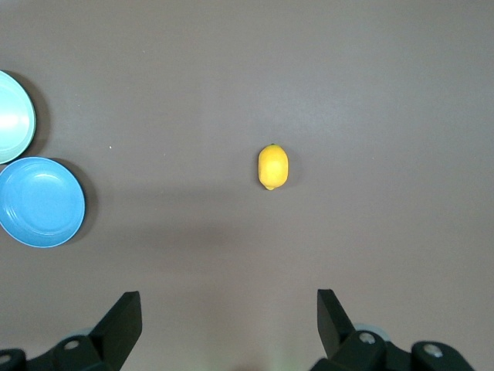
The TCP must translate sideways to align with the lemon, by 6.2 cm to the right.
